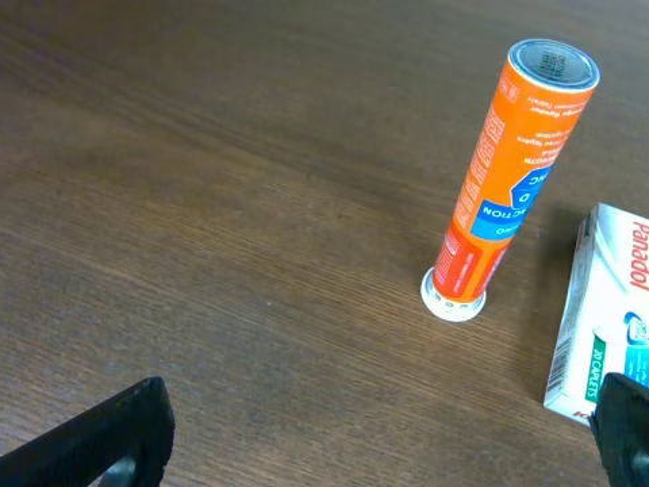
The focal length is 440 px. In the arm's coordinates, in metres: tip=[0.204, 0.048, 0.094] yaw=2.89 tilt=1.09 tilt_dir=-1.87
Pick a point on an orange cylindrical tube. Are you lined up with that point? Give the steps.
Orange cylindrical tube: pixel (550, 75)
Spot straight below the gripper: (358, 479)
Error right in the image ≈ 0.046 m
Error up in the image ≈ 0.088 m
Image right, in the arm's axes = (cos(yaw), sin(yaw)) = (cos(2.89), sin(2.89)) = (-0.969, 0.249)
Image up, in the arm's axes = (-sin(yaw), cos(yaw)) = (-0.249, -0.969)
Move = error right × image right + error up × image up = 0.046 × (-0.969, 0.249) + 0.088 × (-0.249, -0.969) = (-0.066, -0.074) m
Goal = tip + move = (0.204, 0.048) + (-0.066, -0.074) = (0.138, -0.026) m
Length of the move = √((-0.066)² + (-0.074)²) = 0.099 m
Lined up (within 0.02 m)? 0.099 ≥ 0.02, so no
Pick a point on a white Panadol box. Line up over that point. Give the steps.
White Panadol box: pixel (622, 333)
Spot straight below the gripper: (358, 479)
Error right in the image ≈ 0.119 m
Error up in the image ≈ 0.059 m
Image right, in the arm's axes = (cos(yaw), sin(yaw)) = (cos(2.89), sin(2.89)) = (-0.969, 0.249)
Image up, in the arm's axes = (-sin(yaw), cos(yaw)) = (-0.249, -0.969)
Move = error right × image right + error up × image up = 0.119 × (-0.969, 0.249) + 0.059 × (-0.249, -0.969) = (-0.130, -0.028) m
Goal = tip + move = (0.204, 0.048) + (-0.130, -0.028) = (0.074, 0.020) m
Length of the move = √((-0.130)² + (-0.028)²) = 0.133 m
Lined up to begin with (within 0.02 m)? 0.133 ≥ 0.02, so no
